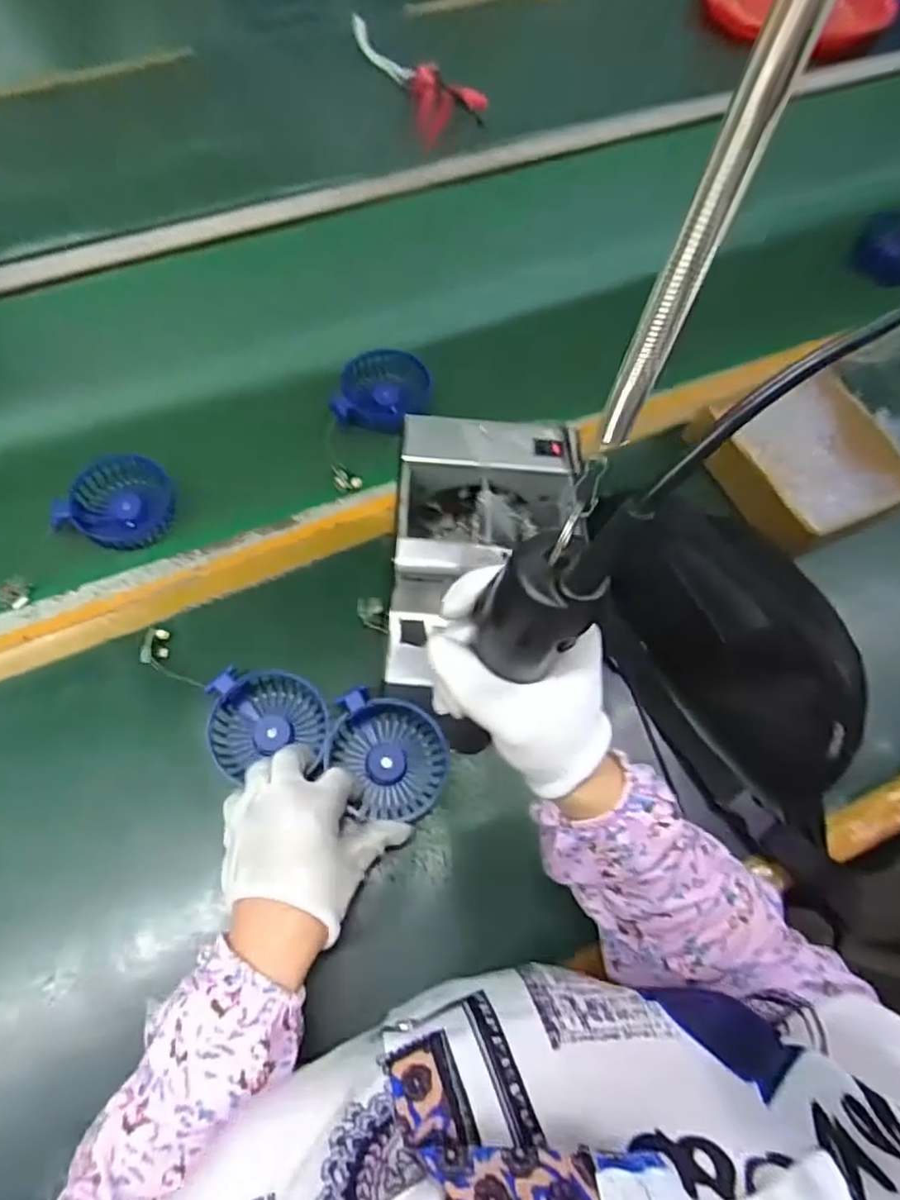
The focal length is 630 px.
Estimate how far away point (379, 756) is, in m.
0.455
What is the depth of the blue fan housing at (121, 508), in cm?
57.7
